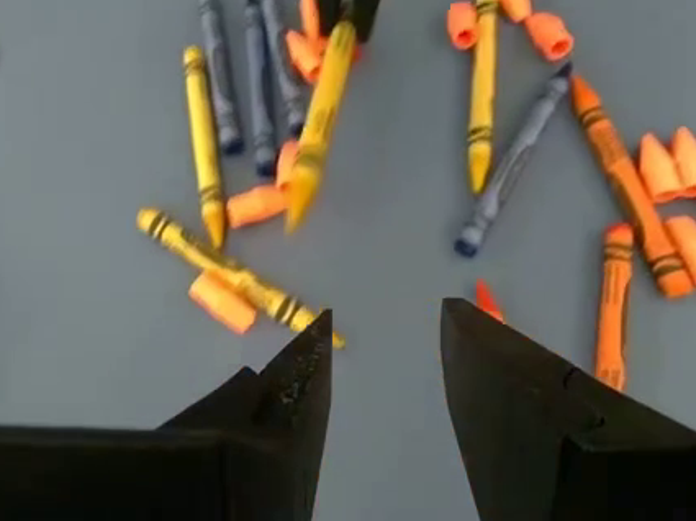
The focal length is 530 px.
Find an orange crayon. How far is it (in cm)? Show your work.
Pixel: (655, 243)
Endpoints: (572, 76), (682, 296)
Apparent span = √((682 - 572)² + (296 - 76)²) = 246 px
True span ≈ 9.2 cm
Depth = focal length · true span / apparent span = 530 · 9.2 / 246 = 19.8 cm
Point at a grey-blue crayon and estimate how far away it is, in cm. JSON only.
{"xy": [510, 166], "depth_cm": 19.7}
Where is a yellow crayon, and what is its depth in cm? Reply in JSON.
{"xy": [200, 117], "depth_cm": 21.7}
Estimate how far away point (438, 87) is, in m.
0.218
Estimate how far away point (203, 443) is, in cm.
3.4
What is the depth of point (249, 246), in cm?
20.3
